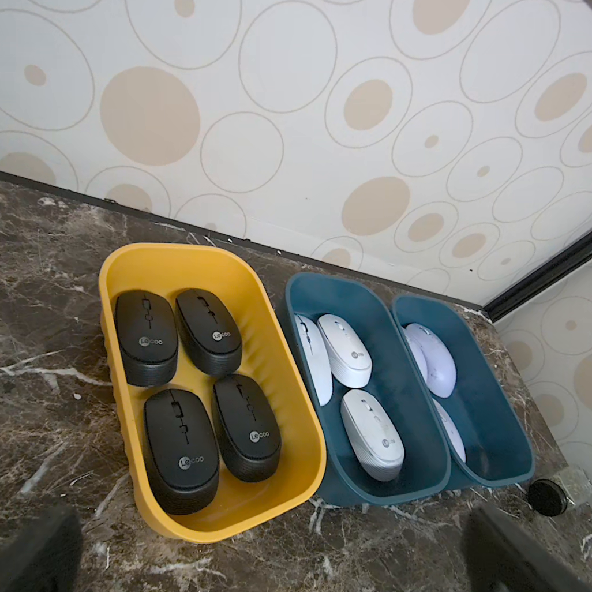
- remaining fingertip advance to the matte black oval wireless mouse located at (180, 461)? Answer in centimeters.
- 15.9 cm.
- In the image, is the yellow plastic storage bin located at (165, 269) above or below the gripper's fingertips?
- Above.
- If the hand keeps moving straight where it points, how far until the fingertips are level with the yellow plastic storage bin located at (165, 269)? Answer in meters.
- 0.308 m.
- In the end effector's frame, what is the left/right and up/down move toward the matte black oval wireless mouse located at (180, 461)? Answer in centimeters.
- Left: 7.0 cm, down: 15.0 cm.
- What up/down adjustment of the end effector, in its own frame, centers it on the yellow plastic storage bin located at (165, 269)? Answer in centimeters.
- Down: 5.7 cm.
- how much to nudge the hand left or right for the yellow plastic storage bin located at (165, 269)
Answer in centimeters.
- Left: 10.6 cm.
